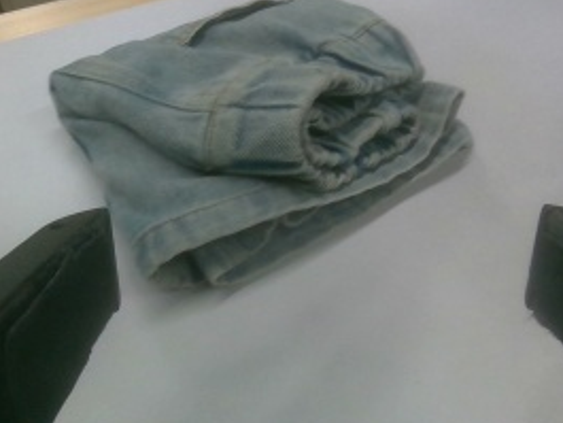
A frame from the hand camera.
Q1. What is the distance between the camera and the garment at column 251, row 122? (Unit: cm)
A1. The camera is 19.5 cm from the garment at column 251, row 122.

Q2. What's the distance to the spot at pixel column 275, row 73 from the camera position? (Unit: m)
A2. Looks like 0.207 m.

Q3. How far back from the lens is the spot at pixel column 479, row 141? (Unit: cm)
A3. 28.4 cm, roughly.

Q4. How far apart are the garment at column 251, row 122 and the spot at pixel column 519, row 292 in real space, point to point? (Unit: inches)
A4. I get 5.6 in.

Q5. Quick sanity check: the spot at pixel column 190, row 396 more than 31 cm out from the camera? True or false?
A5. false

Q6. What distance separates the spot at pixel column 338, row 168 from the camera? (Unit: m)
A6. Somewhere near 0.218 m.

